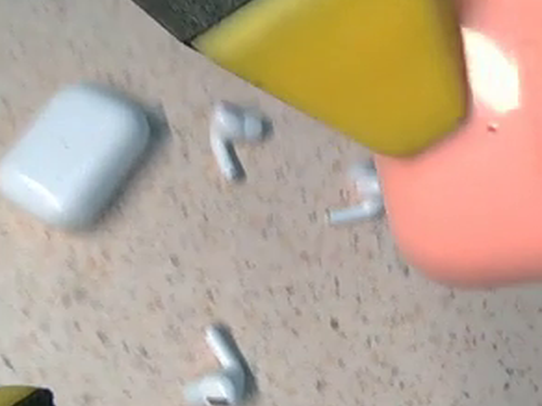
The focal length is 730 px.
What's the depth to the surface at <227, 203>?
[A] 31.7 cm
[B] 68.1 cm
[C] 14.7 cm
A

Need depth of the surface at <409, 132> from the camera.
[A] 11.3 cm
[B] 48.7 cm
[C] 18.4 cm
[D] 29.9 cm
A

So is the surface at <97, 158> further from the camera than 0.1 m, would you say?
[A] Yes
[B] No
A

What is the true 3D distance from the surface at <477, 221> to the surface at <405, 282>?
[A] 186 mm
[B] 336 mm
A

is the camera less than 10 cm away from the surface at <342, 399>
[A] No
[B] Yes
A

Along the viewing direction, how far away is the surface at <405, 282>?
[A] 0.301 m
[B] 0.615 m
A

